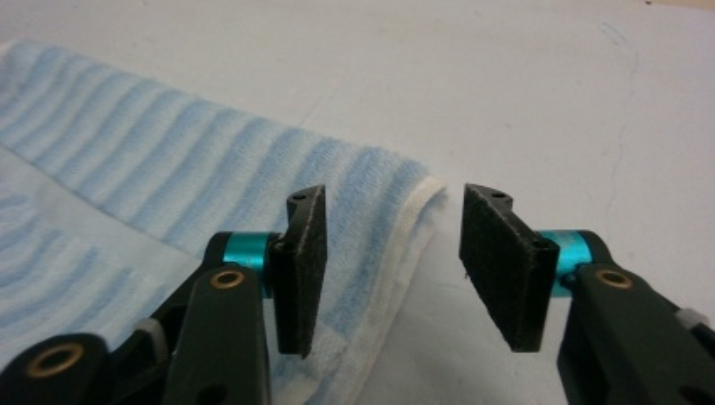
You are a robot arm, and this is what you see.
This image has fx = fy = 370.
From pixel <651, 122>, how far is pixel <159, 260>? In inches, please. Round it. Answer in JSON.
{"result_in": 8}

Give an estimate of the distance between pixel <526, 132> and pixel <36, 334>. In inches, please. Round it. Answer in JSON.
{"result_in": 8}

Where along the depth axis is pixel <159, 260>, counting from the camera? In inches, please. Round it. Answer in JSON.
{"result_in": 6}

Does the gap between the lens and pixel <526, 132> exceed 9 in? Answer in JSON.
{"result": false}

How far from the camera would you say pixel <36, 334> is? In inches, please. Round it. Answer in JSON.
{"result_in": 5}

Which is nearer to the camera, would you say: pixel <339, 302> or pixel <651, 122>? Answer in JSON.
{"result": "pixel <339, 302>"}

